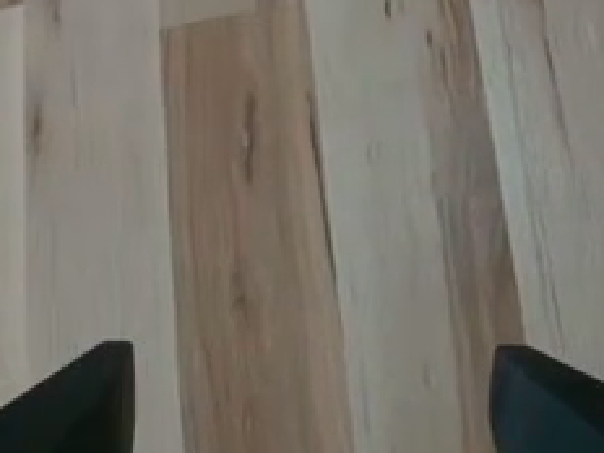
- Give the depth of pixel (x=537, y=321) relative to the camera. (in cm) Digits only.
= 20.7
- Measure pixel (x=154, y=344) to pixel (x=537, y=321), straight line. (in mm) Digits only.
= 97
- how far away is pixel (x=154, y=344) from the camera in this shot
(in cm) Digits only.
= 22.2
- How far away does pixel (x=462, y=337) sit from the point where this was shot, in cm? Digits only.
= 20.9
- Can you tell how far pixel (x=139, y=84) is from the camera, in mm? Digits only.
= 244
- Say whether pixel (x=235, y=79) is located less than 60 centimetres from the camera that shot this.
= yes
